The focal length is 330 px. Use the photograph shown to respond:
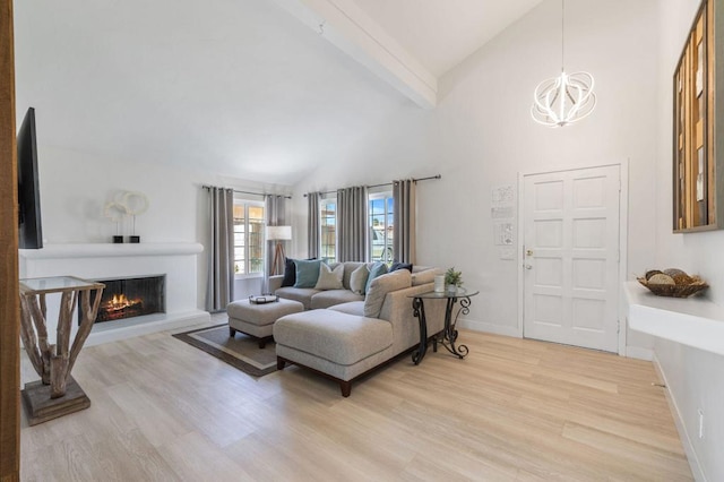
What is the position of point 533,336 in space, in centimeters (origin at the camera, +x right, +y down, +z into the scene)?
(204, 114, 390)

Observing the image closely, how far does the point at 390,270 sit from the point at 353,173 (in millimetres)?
2180

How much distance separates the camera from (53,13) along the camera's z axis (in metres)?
2.57

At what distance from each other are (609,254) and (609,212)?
1.44 ft

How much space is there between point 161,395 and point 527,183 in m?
4.22

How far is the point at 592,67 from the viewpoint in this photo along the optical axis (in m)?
3.53

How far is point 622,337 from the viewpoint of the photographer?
336cm

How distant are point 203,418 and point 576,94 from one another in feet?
15.5

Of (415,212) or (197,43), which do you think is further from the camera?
(415,212)

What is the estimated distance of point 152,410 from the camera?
2.33 m

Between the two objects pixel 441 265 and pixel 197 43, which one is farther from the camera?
pixel 441 265

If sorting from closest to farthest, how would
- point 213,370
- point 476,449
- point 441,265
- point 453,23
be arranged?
1. point 476,449
2. point 213,370
3. point 453,23
4. point 441,265

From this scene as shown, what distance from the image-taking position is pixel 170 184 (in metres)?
4.86

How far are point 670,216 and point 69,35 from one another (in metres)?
5.16

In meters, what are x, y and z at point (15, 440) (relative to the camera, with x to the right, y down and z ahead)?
(-0.65, 0.37, 0.62)

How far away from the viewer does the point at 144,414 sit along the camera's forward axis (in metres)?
2.28

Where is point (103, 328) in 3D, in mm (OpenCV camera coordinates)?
(-3098, 1051, 3934)

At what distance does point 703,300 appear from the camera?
140 centimetres

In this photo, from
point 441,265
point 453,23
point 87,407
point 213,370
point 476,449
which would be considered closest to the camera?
point 476,449

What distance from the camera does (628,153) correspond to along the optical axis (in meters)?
3.34

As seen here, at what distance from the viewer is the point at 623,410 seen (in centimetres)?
235

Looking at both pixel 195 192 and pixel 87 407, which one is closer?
pixel 87 407

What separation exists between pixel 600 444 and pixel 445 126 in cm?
384
